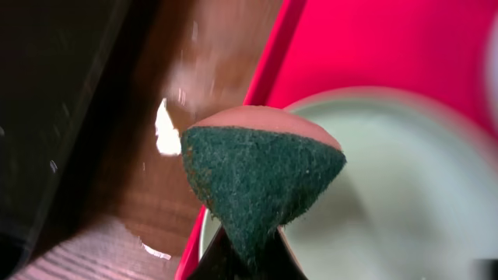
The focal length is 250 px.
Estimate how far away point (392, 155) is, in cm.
16.4
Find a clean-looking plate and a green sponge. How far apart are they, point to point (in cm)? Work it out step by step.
Clean-looking plate: pixel (400, 222), depth ≈ 16.2 cm
Green sponge: pixel (261, 172), depth ≈ 6.8 cm
Difference across the image ≈ 10.4 cm
Depth difference = 16.2 − 6.8 = 9.4 cm
Distance = √(difference across the image² + depth difference²) = √(10.4² + 9.4²) = 14.0 cm
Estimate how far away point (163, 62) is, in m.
0.180
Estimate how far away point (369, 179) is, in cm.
16.5
